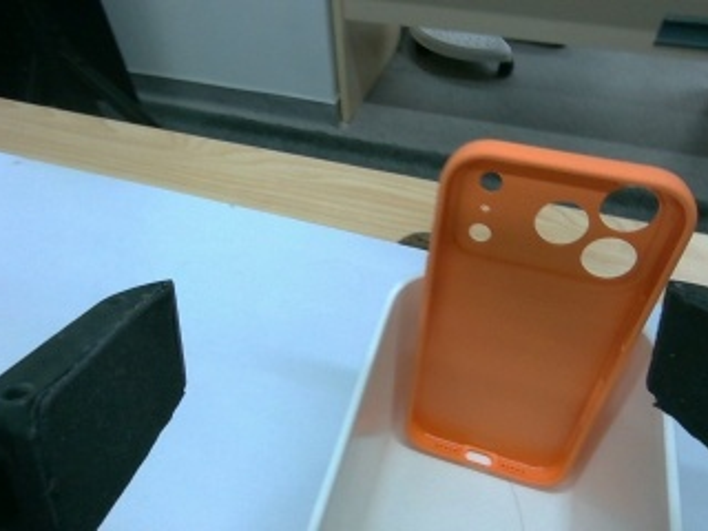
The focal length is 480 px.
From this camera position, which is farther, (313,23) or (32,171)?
(313,23)

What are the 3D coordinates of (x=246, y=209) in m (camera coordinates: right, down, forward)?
(-0.079, -0.042, 0.360)

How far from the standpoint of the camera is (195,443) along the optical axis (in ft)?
0.797

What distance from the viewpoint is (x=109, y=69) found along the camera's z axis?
138.5cm

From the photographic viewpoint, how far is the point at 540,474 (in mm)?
216

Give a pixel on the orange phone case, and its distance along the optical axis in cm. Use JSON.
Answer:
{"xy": [545, 332], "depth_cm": 17.8}

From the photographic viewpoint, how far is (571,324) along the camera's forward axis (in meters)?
0.172

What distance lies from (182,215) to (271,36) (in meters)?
1.202

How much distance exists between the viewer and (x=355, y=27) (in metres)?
1.376

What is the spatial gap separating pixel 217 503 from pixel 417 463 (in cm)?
9.5

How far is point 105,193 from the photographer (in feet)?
1.249

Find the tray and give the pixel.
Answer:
(368, 441)

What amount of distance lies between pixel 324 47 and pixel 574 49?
98.6cm

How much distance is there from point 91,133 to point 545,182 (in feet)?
1.511

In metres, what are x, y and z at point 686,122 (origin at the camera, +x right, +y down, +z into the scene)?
(1.008, -0.432, 1.409)

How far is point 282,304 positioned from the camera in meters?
0.299

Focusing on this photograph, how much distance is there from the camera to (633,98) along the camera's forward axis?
59.28 inches

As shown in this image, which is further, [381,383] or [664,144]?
[664,144]

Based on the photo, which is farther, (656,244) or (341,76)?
(341,76)
